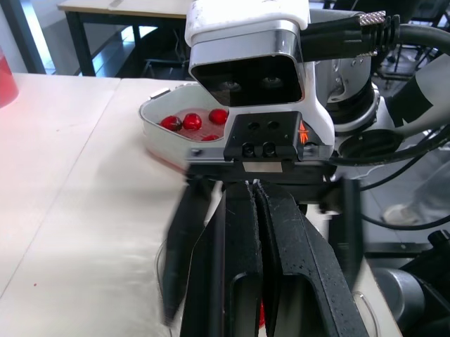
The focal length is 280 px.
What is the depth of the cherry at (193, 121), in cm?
46.7
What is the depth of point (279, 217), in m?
0.07
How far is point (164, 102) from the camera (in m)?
0.47
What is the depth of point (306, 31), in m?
0.10
